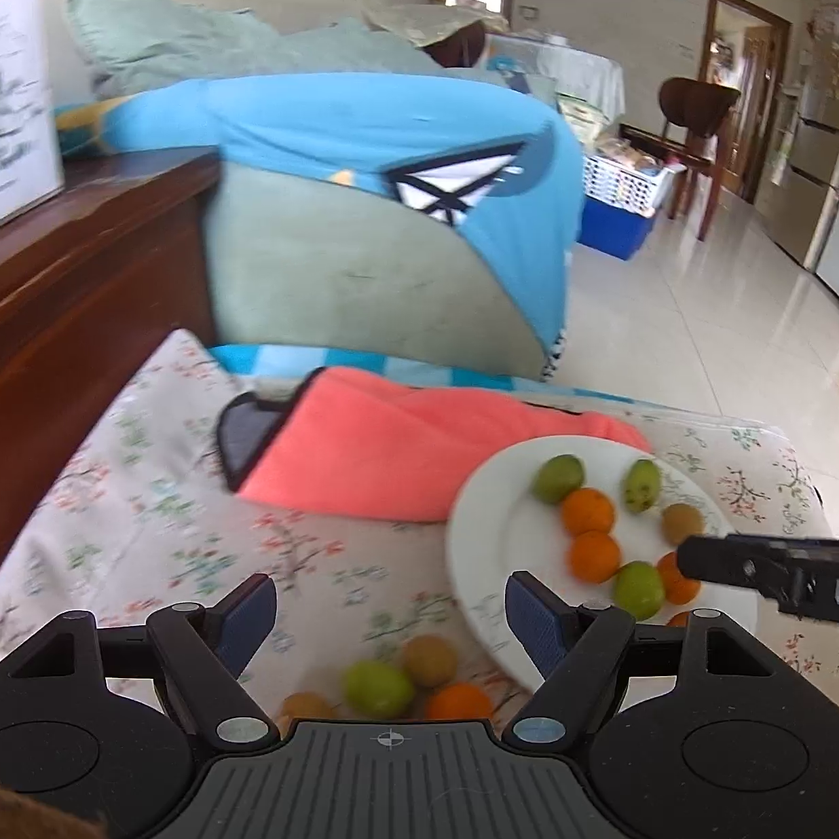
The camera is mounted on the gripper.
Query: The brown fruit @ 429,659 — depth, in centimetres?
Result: 22.1 cm
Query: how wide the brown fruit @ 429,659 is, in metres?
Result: 0.027 m
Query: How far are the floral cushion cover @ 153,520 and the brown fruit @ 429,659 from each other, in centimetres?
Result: 19.6 cm
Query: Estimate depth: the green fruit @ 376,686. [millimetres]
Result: 212 mm
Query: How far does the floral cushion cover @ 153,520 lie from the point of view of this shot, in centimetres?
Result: 30.0 cm
